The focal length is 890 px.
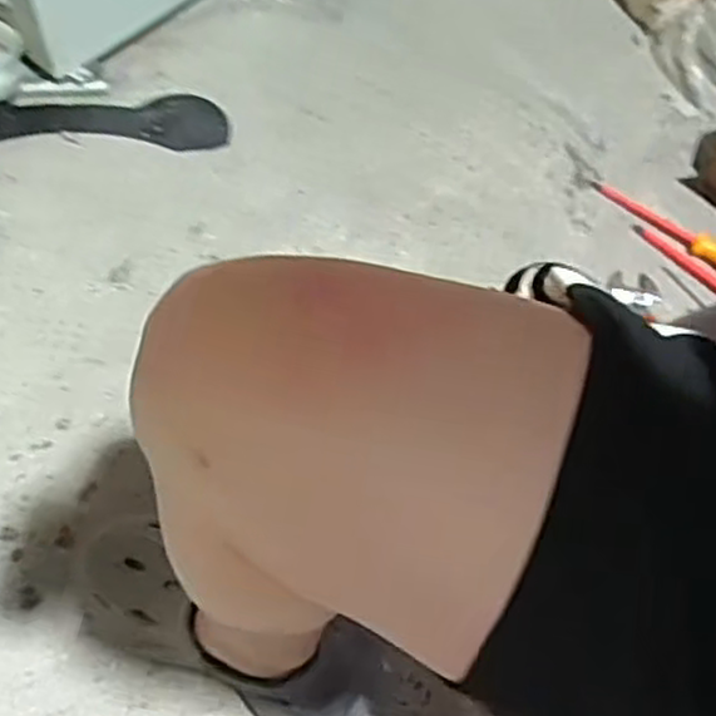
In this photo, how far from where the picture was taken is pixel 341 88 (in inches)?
43.96

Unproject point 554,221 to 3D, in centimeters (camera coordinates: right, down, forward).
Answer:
(23.8, -16.6, 106.7)

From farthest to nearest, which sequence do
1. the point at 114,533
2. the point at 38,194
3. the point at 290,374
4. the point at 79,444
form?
the point at 38,194
the point at 79,444
the point at 114,533
the point at 290,374

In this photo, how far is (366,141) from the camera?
1.095 metres

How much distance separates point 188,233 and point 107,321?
0.465 feet

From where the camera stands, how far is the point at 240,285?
1.215 feet

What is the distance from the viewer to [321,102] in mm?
1108

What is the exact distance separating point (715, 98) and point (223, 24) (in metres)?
0.653

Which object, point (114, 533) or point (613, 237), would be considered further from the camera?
point (613, 237)

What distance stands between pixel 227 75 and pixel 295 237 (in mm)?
231

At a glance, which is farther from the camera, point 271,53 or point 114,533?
point 271,53

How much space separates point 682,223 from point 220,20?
2.090 feet

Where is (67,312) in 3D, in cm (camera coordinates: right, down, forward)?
(-32.1, -5.1, 98.7)

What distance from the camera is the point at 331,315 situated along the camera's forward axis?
0.376 m

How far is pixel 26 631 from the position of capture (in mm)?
841

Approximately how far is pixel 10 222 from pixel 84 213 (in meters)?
0.083

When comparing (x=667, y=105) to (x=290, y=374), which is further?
(x=667, y=105)

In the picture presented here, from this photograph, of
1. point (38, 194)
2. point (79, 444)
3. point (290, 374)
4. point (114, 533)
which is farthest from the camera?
point (38, 194)

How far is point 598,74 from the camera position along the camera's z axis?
1140mm

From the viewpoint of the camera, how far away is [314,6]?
1166mm

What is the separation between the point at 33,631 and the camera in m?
0.842

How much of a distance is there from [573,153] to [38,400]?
27.23 inches

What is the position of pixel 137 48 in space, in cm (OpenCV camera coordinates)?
(-27.4, -38.5, 109.7)
